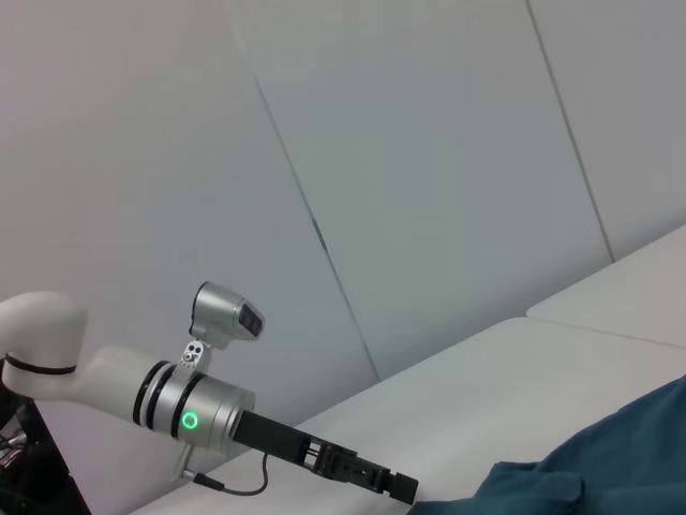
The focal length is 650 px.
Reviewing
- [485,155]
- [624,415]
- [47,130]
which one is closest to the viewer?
[624,415]

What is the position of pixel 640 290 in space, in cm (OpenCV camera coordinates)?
(34.7, 3.4, 78.0)

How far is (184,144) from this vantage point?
85.6 cm

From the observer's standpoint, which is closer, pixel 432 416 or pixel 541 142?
pixel 432 416

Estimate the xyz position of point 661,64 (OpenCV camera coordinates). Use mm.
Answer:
(468, -294, 981)

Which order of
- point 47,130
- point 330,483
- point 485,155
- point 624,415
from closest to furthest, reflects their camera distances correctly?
point 624,415, point 330,483, point 47,130, point 485,155

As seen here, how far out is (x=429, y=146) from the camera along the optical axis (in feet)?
3.052

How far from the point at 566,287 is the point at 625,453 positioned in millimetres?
538

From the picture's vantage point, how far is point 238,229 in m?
0.885

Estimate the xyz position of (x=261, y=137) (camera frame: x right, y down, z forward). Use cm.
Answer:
(-11.9, -16.7, 87.7)

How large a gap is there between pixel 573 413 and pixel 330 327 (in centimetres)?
42.4

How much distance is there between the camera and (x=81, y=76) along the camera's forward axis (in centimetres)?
81.8

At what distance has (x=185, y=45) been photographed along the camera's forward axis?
0.841 metres

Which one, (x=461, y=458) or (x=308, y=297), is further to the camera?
(x=308, y=297)

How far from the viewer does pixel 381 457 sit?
0.652 metres

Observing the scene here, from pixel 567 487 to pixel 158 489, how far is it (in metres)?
0.612

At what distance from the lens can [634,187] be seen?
1002 mm

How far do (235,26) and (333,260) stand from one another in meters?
0.337

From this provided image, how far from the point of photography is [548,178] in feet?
3.193

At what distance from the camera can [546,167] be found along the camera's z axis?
0.970 metres

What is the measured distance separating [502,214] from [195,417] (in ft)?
1.965

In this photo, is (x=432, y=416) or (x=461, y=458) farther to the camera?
(x=432, y=416)

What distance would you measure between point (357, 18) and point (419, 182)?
23.9 centimetres
